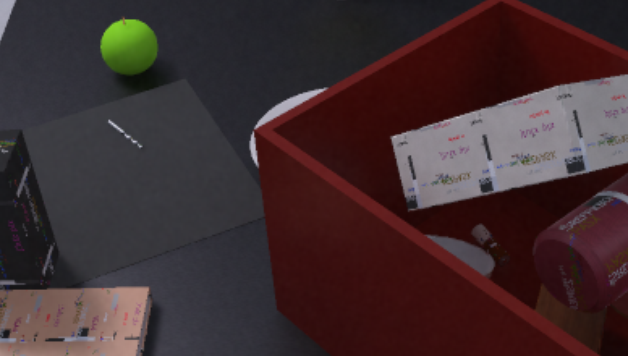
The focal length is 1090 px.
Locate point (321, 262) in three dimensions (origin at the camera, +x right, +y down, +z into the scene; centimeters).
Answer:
(0.6, 7.3, 93.7)

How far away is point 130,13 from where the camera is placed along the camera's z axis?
1508 millimetres

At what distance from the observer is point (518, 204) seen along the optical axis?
1149mm

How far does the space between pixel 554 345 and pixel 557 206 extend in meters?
0.416

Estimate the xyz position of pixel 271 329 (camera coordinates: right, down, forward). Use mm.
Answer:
(-41, 145, 1041)

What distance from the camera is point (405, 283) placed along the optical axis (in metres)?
0.840

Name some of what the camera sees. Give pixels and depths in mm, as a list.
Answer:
- jar [627,230]: 803 mm
- book [50,343]: 1017 mm
- battery [491,245]: 1086 mm
- box [562,133]: 741 mm

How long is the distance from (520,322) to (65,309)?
0.490 metres

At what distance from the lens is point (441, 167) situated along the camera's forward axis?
0.828 m

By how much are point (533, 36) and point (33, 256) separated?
52.2 centimetres

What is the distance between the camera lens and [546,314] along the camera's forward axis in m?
0.919

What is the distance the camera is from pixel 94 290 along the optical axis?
1.068m

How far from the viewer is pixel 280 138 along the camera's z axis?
908 millimetres

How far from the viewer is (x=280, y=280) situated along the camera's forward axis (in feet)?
3.349
